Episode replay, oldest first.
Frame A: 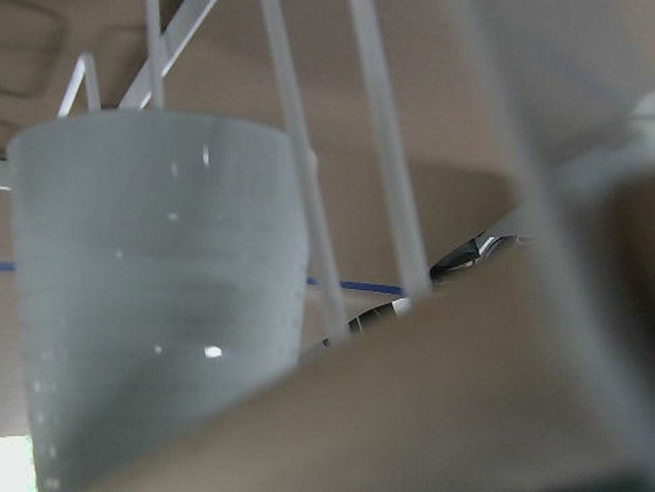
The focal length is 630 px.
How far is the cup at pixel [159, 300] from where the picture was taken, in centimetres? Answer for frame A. Around 13.1 centimetres.
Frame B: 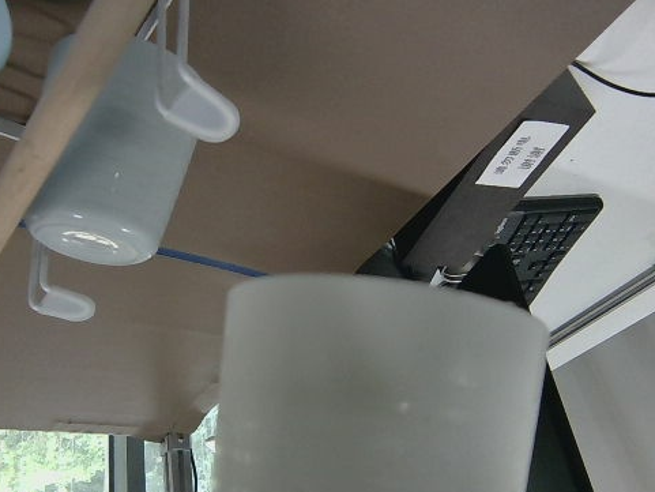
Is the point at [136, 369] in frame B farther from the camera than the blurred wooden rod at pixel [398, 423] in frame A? Yep.
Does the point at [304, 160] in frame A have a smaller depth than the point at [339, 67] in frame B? Yep.
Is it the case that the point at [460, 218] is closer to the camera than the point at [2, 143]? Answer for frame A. Nope.
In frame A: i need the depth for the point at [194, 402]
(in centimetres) Around 13.1 centimetres.
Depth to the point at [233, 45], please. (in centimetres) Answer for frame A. Around 25.6 centimetres.
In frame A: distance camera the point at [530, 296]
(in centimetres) Around 6.9 centimetres.
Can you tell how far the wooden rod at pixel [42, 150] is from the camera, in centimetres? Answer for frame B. Around 17.9 centimetres.
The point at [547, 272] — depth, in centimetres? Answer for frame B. Around 83.6 centimetres.
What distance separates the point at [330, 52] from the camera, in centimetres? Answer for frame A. Around 27.4 centimetres.
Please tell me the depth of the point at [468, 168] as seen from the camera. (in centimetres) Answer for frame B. Around 56.0 centimetres.
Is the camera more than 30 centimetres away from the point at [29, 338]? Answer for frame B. Yep.
